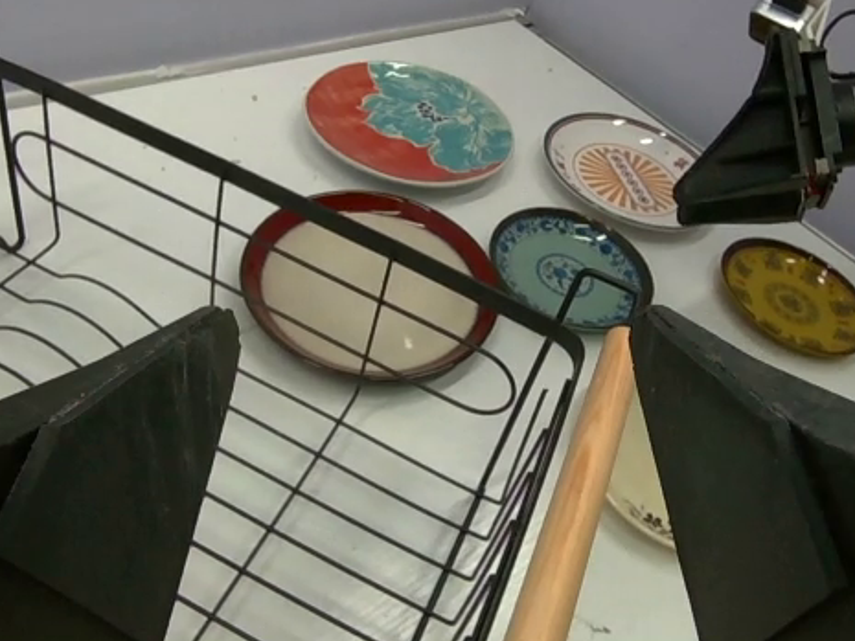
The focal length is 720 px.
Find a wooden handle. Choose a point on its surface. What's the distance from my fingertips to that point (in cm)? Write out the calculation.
Where the fingertips would meet: pixel (433, 312), depth ≈ 14.9 cm
Wooden handle: pixel (539, 627), depth ≈ 22.5 cm
Forward = object depth - fingertip depth = 22.5 - 14.9 = 7.6 cm
Right of the fingertips ≈ 3.1 cm
Down from the fingertips ≈ 10.8 cm
Straight-line distance = √(forward² + right² + down²) = √(7.6² + 3.1² + 10.8²) = 13.6 cm
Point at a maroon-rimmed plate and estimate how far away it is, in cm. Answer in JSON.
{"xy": [306, 307], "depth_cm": 54.4}
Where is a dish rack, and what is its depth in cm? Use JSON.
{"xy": [45, 228], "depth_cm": 54.3}
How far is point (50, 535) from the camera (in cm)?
8.1
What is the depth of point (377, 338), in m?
0.538
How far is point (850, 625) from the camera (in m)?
0.069
